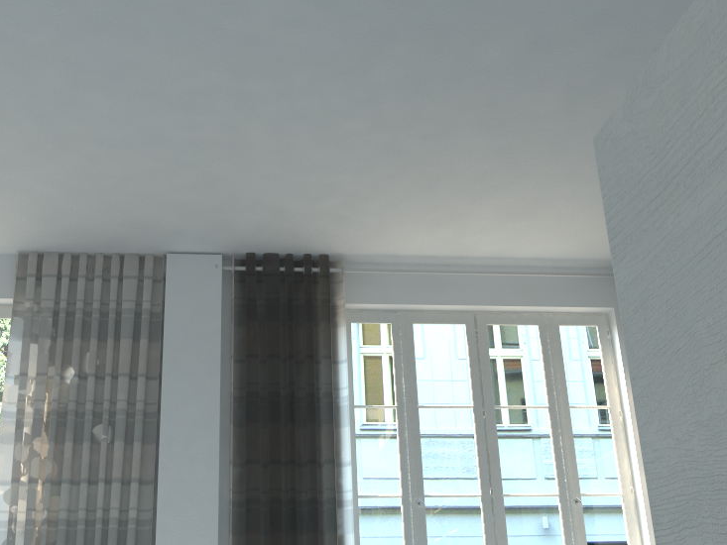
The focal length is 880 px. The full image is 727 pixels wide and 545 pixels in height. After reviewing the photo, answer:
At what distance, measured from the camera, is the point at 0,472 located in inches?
206

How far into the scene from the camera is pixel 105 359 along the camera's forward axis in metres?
5.64

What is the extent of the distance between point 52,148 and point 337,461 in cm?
260

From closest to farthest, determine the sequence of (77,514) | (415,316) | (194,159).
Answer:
1. (194,159)
2. (77,514)
3. (415,316)

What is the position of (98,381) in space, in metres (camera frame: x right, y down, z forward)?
(-1.71, 0.70, 5.58)

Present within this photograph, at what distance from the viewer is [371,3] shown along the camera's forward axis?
3783 millimetres

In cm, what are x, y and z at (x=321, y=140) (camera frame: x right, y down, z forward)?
(-22, -71, 474)

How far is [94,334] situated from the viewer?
564 cm

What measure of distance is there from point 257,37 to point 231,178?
127 centimetres

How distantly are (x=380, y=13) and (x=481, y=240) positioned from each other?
244cm

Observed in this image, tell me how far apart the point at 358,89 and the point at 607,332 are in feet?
10.0

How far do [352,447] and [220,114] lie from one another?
96.7 inches

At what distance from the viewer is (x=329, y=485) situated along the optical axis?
17.8 ft

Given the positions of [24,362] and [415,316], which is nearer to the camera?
[24,362]

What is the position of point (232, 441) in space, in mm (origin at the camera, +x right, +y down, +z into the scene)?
(-839, 1084, 5556)

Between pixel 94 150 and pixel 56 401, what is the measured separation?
5.61 feet

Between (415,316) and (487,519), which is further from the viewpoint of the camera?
(415,316)

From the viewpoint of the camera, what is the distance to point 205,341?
5.70 metres

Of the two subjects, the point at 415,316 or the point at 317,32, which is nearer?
the point at 317,32

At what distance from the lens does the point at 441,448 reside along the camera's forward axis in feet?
19.3

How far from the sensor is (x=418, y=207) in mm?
5506

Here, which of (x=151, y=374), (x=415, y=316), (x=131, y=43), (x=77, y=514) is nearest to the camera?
(x=131, y=43)

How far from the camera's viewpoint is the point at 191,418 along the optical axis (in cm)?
549
